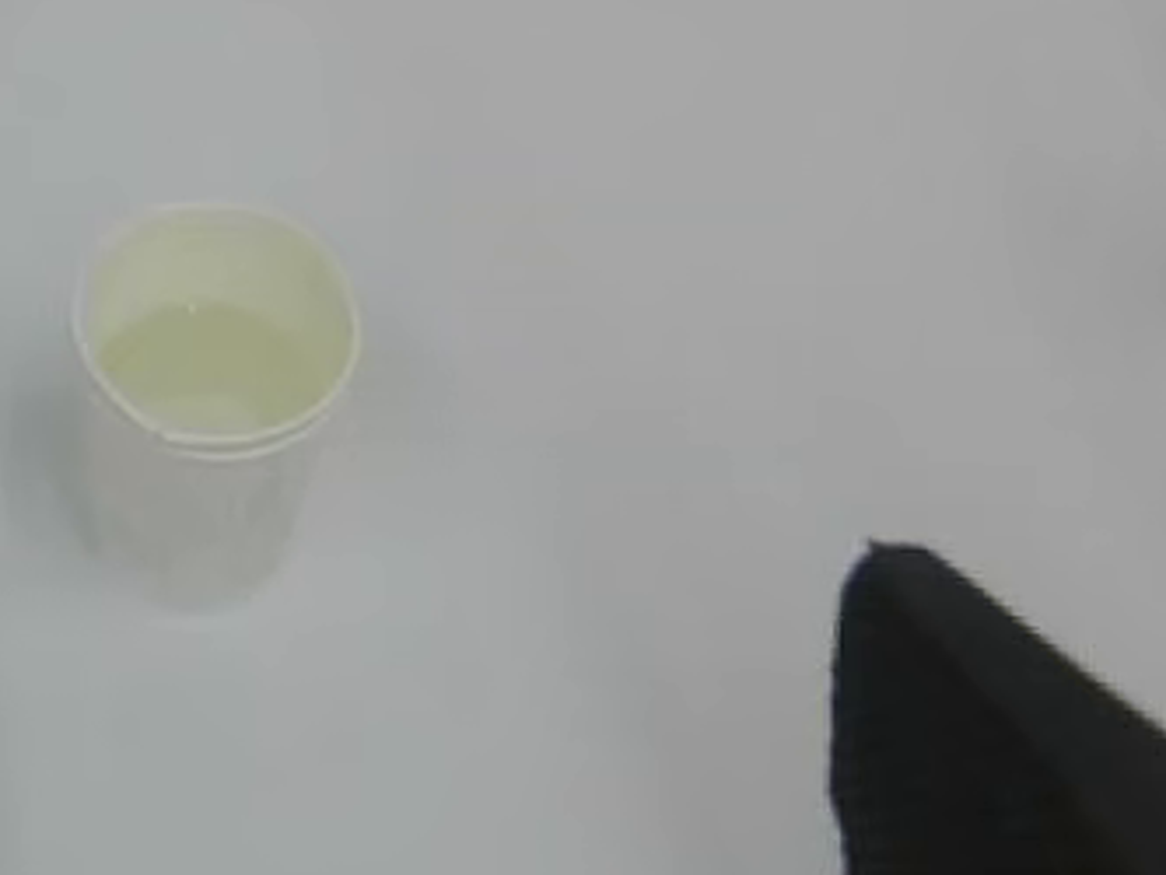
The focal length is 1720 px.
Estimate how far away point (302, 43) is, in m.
0.611
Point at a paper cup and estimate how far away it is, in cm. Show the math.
Location: (215, 316)
Edge pixels: (217, 208), (217, 600)
Size in the image = 600 − 208 = 392 px
Physical size ≈ 9.9 cm
Depth = focal length × physical size ÷ size in the image = 1720 × 9.9 ÷ 392 = 43.4 cm
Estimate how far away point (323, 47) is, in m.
0.611
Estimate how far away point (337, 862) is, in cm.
40.1
